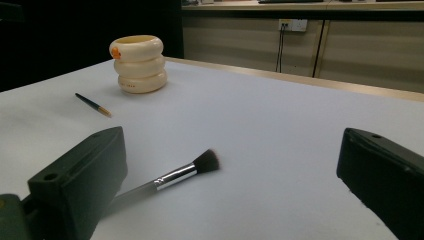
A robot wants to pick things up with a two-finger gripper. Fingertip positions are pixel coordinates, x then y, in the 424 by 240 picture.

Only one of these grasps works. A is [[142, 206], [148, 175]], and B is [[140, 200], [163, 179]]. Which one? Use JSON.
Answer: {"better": "A", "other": "finger_hits_object"}

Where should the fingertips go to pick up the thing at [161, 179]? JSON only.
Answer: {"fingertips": [[165, 171], [176, 191]]}

